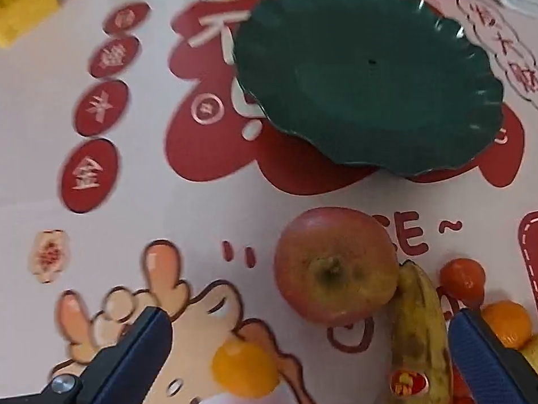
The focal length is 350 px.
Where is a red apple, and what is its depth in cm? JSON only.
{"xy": [337, 265], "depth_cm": 16.3}
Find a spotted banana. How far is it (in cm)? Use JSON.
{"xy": [414, 383], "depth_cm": 15.9}
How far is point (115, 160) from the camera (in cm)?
23.3
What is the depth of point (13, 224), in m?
0.203
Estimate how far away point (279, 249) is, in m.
0.175
